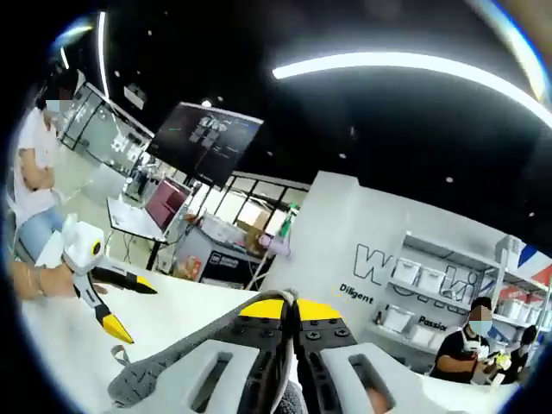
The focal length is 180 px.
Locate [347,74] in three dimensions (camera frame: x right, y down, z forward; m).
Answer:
(0.618, -1.444, 1.377)

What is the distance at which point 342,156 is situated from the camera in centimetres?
253.0

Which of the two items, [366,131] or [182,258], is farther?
[182,258]

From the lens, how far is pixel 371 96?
147.2 centimetres

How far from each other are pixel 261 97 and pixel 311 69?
127.2 centimetres

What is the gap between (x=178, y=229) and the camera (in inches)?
106.85

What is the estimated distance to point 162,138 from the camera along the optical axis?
73.0cm

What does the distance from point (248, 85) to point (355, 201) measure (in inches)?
95.01

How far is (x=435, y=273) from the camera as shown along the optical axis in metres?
1.38

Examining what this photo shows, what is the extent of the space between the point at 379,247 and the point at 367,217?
0.51 m

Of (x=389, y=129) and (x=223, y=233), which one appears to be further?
(x=223, y=233)

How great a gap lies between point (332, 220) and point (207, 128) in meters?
2.42

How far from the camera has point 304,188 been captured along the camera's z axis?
163.91 inches

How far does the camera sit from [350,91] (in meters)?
1.56

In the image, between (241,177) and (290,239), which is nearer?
(290,239)

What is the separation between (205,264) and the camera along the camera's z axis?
6.952 feet

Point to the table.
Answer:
(60, 336)

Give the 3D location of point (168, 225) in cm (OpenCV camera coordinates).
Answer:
(-49.0, 4.0, 64.7)
